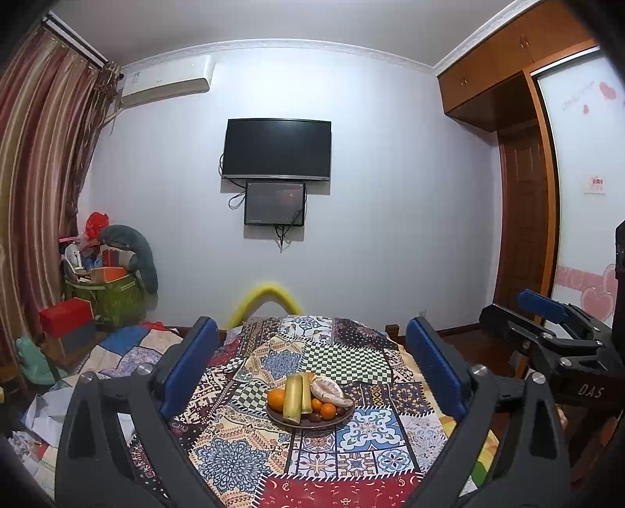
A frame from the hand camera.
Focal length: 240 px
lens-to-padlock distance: no padlock in this image
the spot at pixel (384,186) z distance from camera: 1.67 meters
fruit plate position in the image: (309,419)
